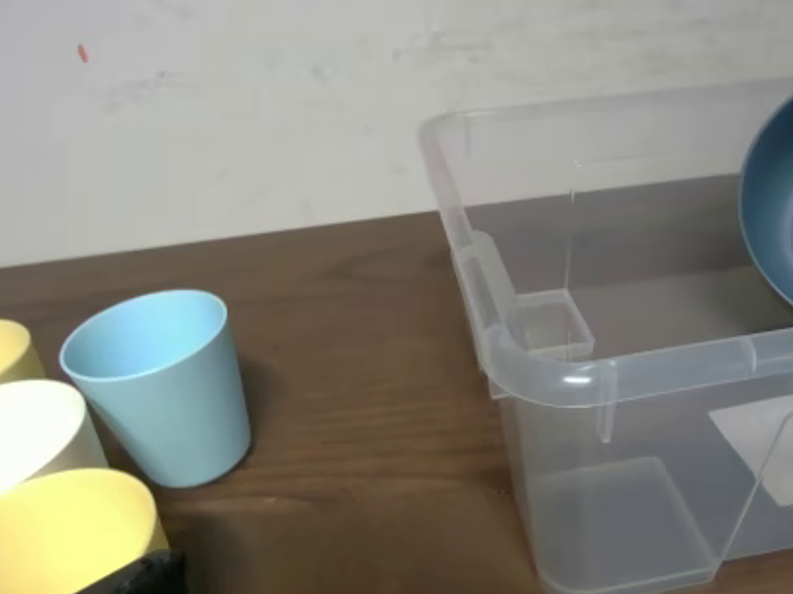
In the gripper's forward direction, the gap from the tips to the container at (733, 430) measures 0.105m.
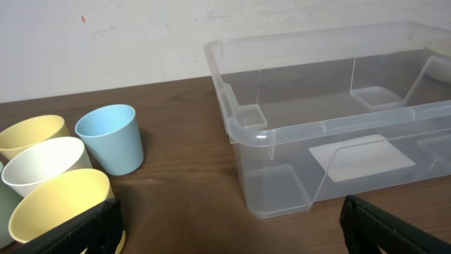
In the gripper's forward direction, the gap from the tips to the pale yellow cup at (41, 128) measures 0.216m.
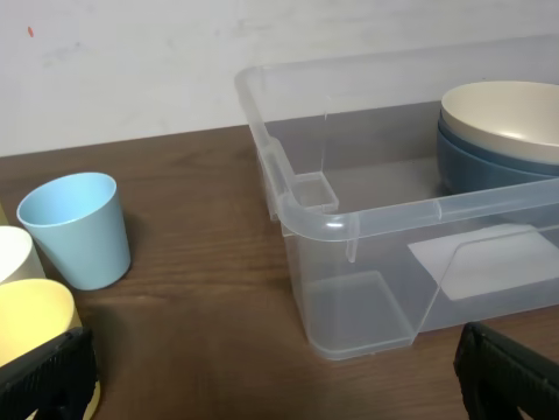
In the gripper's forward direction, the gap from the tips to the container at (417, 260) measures 0.106m.
